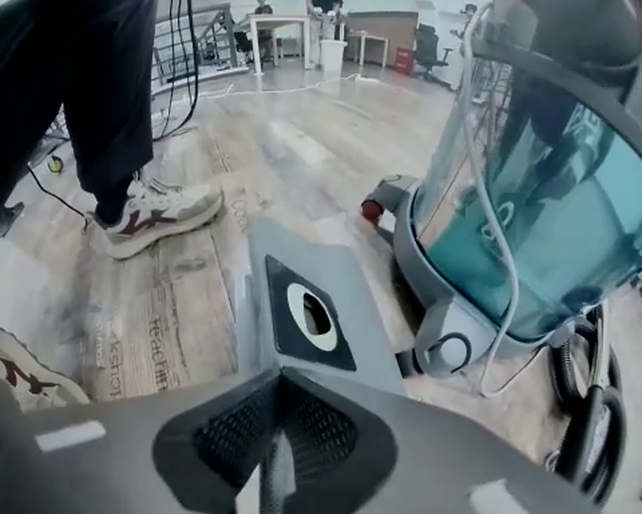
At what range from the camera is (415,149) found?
2.280ft

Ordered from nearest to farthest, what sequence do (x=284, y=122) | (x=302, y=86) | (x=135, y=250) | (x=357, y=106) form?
(x=135, y=250)
(x=284, y=122)
(x=357, y=106)
(x=302, y=86)

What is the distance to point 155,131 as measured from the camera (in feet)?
2.373

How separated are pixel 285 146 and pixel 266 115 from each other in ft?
1.231

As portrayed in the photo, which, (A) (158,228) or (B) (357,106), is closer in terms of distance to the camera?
(A) (158,228)

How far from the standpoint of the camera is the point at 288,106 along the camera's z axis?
2.998 feet

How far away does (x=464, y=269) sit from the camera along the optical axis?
22.3cm

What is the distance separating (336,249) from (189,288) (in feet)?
0.866

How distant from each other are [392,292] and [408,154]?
0.557 metres

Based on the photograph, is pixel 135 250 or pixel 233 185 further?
pixel 233 185

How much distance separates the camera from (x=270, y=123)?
0.738 m

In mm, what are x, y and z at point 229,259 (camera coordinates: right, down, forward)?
(-163, 2, 336)

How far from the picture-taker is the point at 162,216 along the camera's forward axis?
301 millimetres

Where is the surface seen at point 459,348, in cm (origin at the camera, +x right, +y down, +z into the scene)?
(15.7, 9.7, 19.5)

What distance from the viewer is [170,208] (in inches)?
12.14

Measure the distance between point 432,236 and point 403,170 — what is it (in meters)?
0.414

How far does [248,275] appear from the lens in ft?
1.047
